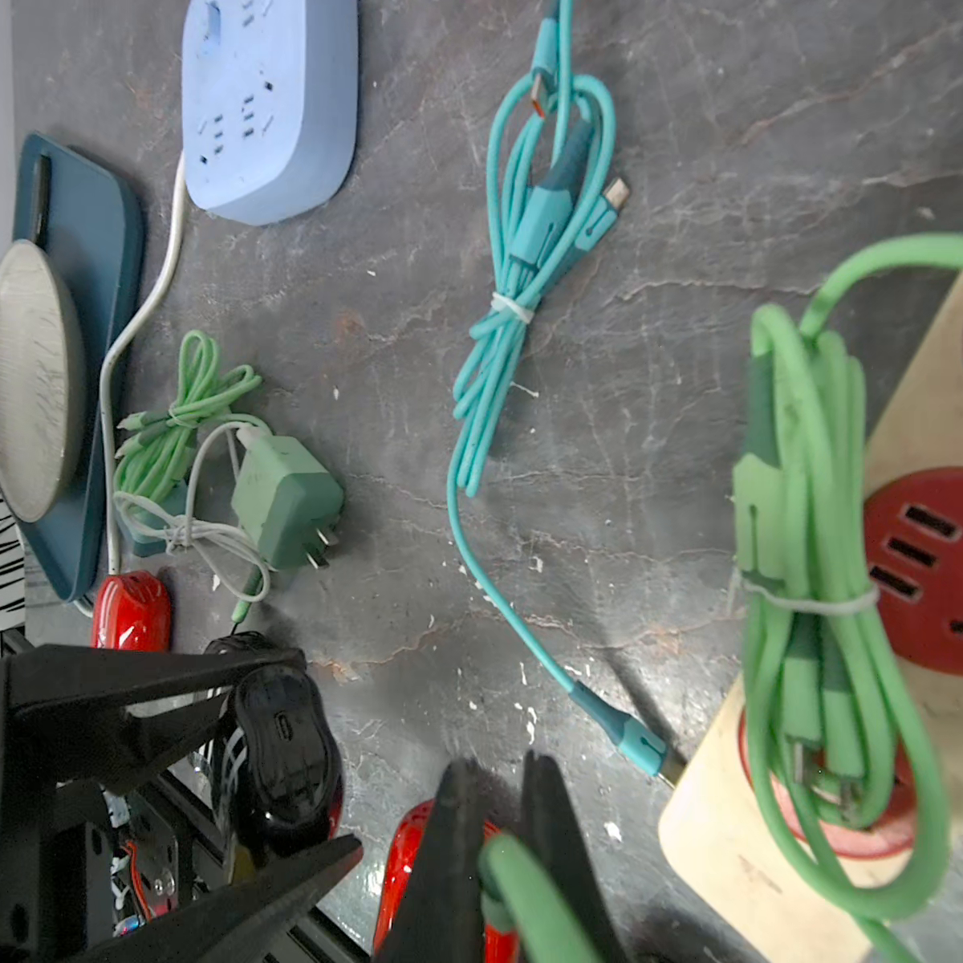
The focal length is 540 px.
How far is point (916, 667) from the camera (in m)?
0.11
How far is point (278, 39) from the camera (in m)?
0.21
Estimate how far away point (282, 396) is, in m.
0.27
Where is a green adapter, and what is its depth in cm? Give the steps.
Location: (289, 496)
Edges: (279, 569), (294, 438)
Size in pixels = sqrt((294 - 279)^2 + (569 - 438)^2) = 132 px
Real size: about 5.6 cm
Depth = focal length * real size / size in pixels = 540 * 5.6 / 132 = 22.9 cm
